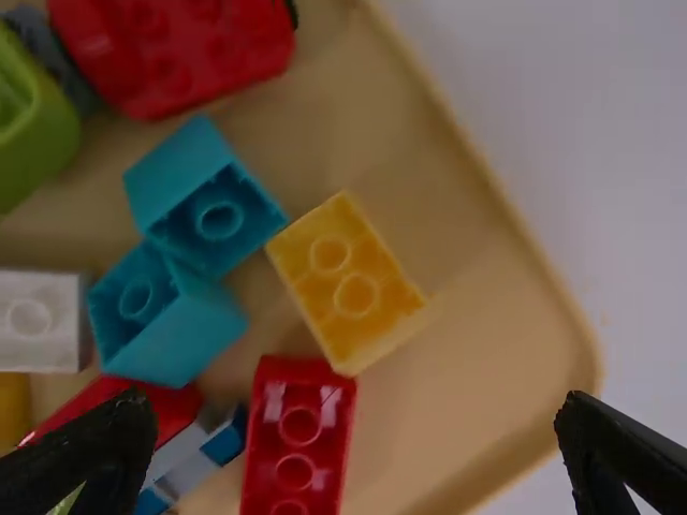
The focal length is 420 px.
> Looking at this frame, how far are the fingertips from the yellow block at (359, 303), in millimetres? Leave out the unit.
36
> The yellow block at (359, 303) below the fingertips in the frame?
no
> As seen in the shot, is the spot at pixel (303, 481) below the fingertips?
yes
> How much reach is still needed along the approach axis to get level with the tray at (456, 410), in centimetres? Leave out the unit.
4.7
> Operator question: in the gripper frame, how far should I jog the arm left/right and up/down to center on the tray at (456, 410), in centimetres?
3.9 to the right; 4.7 down
